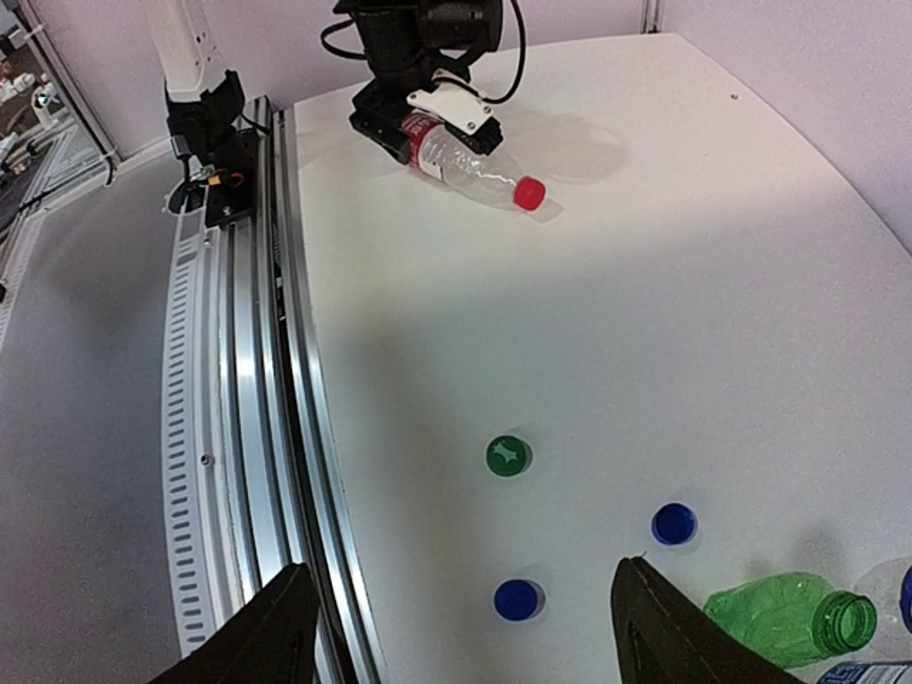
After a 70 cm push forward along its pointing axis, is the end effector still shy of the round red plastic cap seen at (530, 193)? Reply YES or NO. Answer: NO
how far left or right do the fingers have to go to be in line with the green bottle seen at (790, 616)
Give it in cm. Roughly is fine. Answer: right 17 cm
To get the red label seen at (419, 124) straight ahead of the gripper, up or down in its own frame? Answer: up
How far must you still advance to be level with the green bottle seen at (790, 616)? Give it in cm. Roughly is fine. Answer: 4 cm
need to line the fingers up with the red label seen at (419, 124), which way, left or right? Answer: left
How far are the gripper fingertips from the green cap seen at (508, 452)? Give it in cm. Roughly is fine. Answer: 26 cm
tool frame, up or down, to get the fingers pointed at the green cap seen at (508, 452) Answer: down
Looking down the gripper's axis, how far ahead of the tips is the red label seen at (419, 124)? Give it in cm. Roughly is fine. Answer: 43 cm
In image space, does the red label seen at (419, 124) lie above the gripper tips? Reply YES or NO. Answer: YES
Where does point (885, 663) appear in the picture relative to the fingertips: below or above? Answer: below
